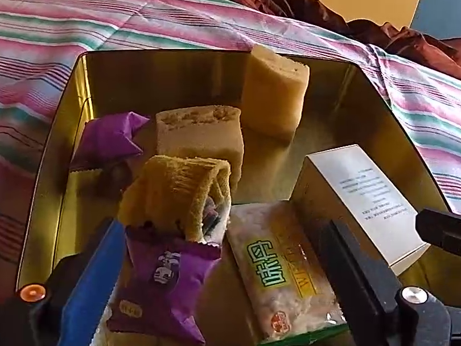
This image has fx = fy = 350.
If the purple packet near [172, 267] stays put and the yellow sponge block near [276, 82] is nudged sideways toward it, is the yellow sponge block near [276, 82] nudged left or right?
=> left
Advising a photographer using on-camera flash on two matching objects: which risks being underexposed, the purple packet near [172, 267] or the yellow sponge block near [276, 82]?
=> the yellow sponge block
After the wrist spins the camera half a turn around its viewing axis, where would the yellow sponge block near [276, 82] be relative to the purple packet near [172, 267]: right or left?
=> left
